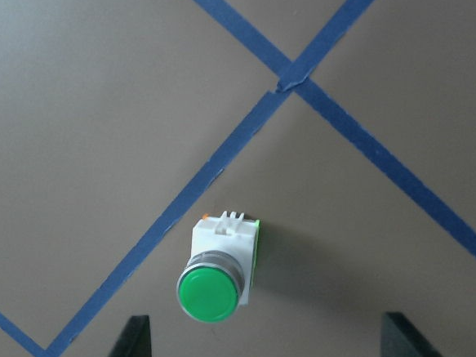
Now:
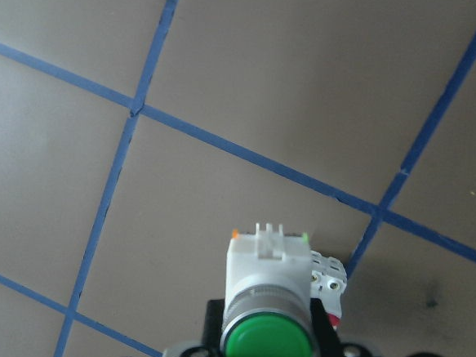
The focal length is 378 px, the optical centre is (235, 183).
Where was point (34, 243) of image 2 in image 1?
[23, 237]
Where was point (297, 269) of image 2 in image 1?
moved
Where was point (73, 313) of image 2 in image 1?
out of view
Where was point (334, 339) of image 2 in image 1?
on the gripper
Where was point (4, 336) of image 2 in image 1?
out of view
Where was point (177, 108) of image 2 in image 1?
[369, 107]
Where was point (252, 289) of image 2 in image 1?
moved
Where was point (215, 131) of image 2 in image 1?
[419, 168]
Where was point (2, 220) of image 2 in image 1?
out of view
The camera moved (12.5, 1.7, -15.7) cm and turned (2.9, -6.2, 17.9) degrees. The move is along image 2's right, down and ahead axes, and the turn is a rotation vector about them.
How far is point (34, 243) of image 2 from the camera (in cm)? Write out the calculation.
Same point in image 1: (23, 237)
Lens distortion: small
Without the rotation = (23, 237) rotated by (-2.9, 6.2, -17.9) degrees = (99, 308)
Disparity in x = 99 - 34 = 65 px
Pixels from centre = 99 - 235 = -136 px
Depth = (focal length * move right - pixels from centre * move ahead) / disparity = (378 * 12.5 - (-136) * (-15.7)) / 65 = (4725 - 2135.2) / 65 = 2589.8 / 65 = 39.8 cm
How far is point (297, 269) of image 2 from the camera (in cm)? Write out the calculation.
Same point in image 1: it moved, so can't triangulate
Depth by eye: about 12.9 cm
